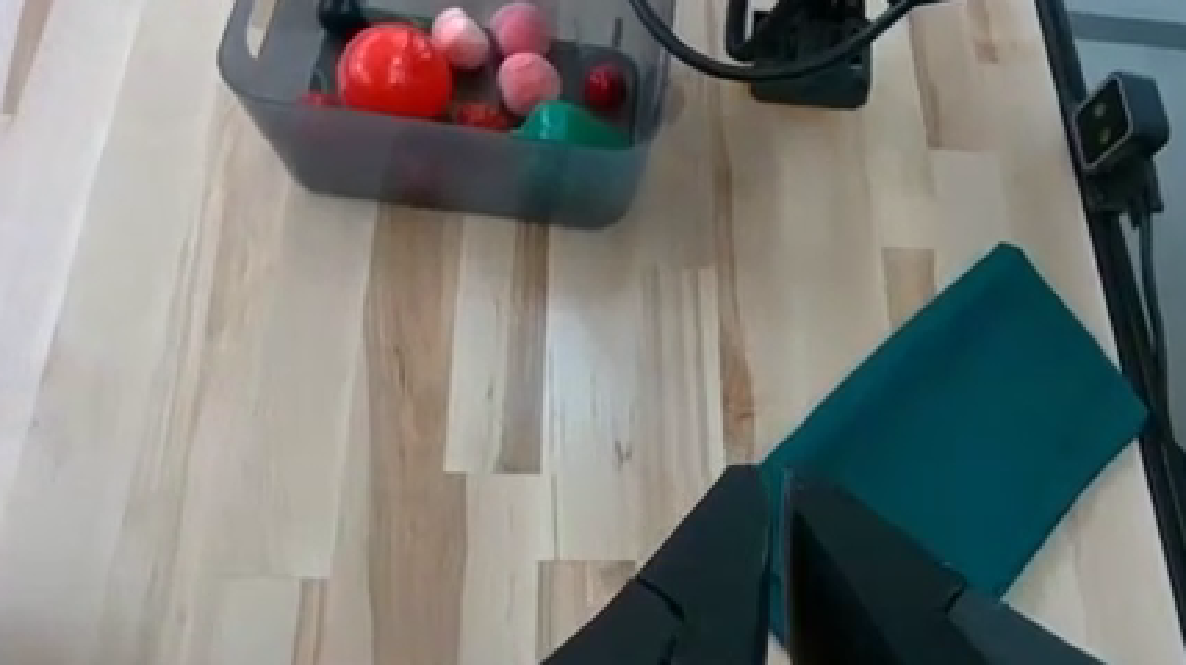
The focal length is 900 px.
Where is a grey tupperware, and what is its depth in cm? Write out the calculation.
Pixel: (372, 156)
Opposite edges: (233, 10), (655, 127)
Apparent size = sqrt((655 - 233)**2 + (127 - 10)**2) = 438 px
True size ~ 20.9 cm
Distance from the camera = focal length * true size / apparent size = 900 * 20.9 / 438 = 42.9 cm
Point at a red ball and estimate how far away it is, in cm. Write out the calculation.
Pixel: (397, 81)
Opposite edges: (339, 72), (450, 72)
Apparent size = 450 - 339 = 111 px
True size ~ 5.3 cm
Distance from the camera = focal length * true size / apparent size = 900 * 5.3 / 111 = 43.0 cm
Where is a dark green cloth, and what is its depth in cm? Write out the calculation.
Pixel: (968, 430)
Opposite edges: (872, 351), (1051, 530)
Apparent size = sqrt((1051 - 872)**2 + (530 - 351)**2) = 253 px
True size ~ 12.4 cm
Distance from the camera = focal length * true size / apparent size = 900 * 12.4 / 253 = 44.1 cm
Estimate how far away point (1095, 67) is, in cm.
182.4
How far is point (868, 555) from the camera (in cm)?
8.0
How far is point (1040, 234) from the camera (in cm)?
52.5
